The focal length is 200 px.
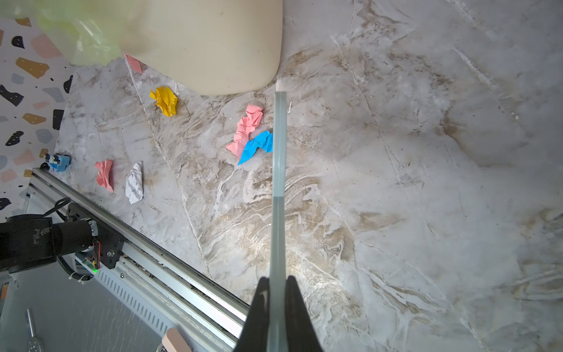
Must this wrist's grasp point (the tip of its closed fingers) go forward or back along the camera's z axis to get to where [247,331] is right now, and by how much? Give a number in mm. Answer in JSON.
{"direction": "back", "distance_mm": 33}

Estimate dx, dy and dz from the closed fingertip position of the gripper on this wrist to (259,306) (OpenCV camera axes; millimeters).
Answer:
(-5, -7, -25)

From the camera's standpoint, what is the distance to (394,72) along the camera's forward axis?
0.894 feet

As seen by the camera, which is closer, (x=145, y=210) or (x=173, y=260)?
(x=173, y=260)

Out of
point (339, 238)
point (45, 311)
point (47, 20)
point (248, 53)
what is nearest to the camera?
point (47, 20)

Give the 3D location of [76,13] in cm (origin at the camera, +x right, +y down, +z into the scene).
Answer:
(-15.4, -11.5, 15.1)

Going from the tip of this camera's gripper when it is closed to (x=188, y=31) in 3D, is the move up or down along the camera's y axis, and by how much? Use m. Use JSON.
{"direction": "up", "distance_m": 0.182}

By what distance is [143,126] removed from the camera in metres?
0.428

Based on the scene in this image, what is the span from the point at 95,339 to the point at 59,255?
20.0cm

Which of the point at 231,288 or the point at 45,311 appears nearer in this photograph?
the point at 231,288

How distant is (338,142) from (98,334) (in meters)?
0.625

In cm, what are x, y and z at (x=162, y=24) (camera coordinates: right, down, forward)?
(-10.7, -13.1, 18.4)

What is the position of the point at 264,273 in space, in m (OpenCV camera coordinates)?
(-0.019, 0.148, 0.317)

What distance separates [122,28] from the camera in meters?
0.174

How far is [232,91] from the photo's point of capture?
1.089 feet

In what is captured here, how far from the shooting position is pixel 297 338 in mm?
61

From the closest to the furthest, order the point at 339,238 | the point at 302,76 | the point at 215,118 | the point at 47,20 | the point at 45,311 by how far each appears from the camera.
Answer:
the point at 47,20 → the point at 339,238 → the point at 302,76 → the point at 215,118 → the point at 45,311

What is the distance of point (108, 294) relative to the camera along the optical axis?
1.409 ft

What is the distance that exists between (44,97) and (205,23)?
674mm

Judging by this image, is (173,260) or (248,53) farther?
(173,260)

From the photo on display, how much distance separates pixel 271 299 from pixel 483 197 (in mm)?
293

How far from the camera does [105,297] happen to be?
433 mm

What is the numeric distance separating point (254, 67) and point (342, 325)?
357mm

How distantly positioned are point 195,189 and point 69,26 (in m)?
0.255

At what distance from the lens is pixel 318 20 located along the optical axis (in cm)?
31.4

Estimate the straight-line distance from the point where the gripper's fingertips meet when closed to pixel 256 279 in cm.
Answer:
25.4

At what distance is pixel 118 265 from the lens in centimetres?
42.4
